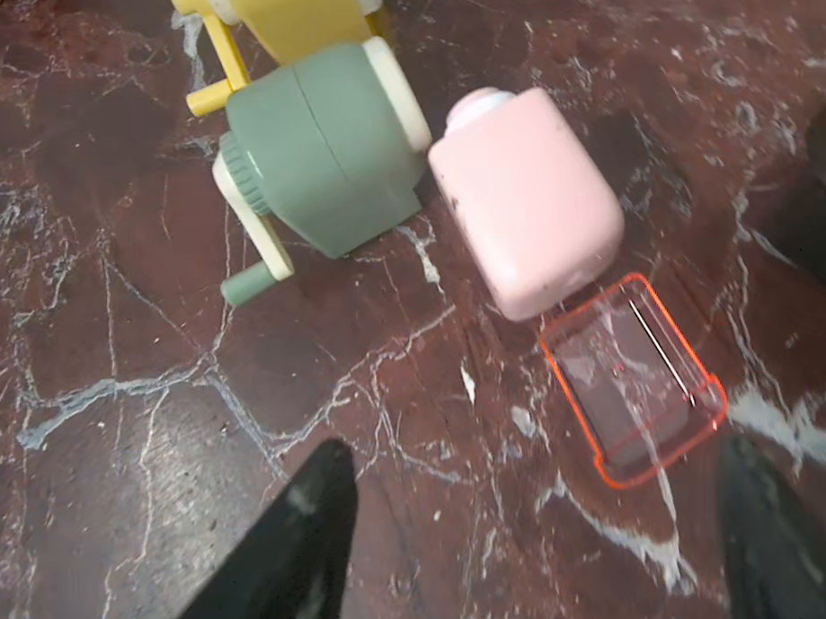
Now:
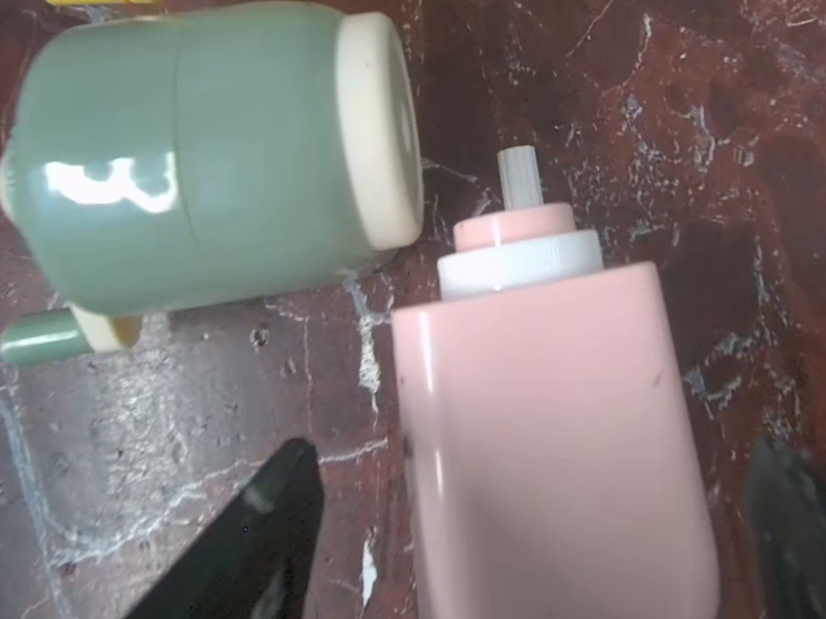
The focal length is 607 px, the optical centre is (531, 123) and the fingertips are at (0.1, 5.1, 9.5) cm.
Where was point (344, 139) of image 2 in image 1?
[387, 93]
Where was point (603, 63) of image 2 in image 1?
[510, 56]
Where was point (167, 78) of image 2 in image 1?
[296, 87]
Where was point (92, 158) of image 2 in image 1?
[274, 137]
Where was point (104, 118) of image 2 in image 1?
[273, 116]
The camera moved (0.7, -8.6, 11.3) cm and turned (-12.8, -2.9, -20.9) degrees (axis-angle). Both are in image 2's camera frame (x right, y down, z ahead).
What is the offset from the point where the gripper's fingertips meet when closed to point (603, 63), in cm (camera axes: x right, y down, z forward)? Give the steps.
Same point in image 1: (510, 56)
Lens distortion: small
With the camera's turn undone = (510, 56) rotated by (12.8, 2.9, 20.9) degrees = (592, -82)
Disparity in y = -82 - 63 = -145 px
Pixels from centre = -82 - 123 = -205 px
Depth = (focal length * move down - pixels from centre * move ahead) / disparity = (607 * (-8.6) - (-205) * 11.3) / (-145) = (-5220.2 - (-2316.5)) / (-145) = -2903.7 / (-145) = 20.0 cm
Right of the camera = (x - centre x) * depth / focal length = (603 - 531) * 20.0 / 607 = 2.4 cm
Down from the camera = (y - centre y) * depth / focal length = (63 - 123) * 20.0 / 607 = -2.0 cm
Offset = (right, down, depth) - fingertips = (2.4, -2.0, 20.0) - (0.1, 5.1, 9.5) = (2.3, -7.1, 10.5) cm
Between the fingers? no
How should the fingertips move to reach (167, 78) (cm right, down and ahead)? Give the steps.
Same point in image 1: (296, 87)
Lens distortion: small
With the camera's turn undone = (296, 87) rotated by (12.8, 2.9, 20.9) degrees = (373, -129)
Disparity in y = -129 - 78 = -207 px
Pixels from centre = -129 - 123 = -252 px
Depth = (focal length * move down - pixels from centre * move ahead) / disparity = (607 * (-8.6) - (-252) * 11.3) / (-207) = (-5220.2 - (-2847.6)) / (-207) = -2372.6 / (-207) = 11.5 cm
Right of the camera = (x - centre x) * depth / focal length = (167 - 531) * 11.5 / 607 = -6.9 cm
Down from the camera = (y - centre y) * depth / focal length = (78 - 123) * 11.5 / 607 = -0.9 cm
Offset = (right, down, depth) - fingertips = (-6.9, -0.9, 11.5) - (0.1, 5.1, 9.5) = (-7.0, -6.0, 2.0) cm
Between the fingers? no
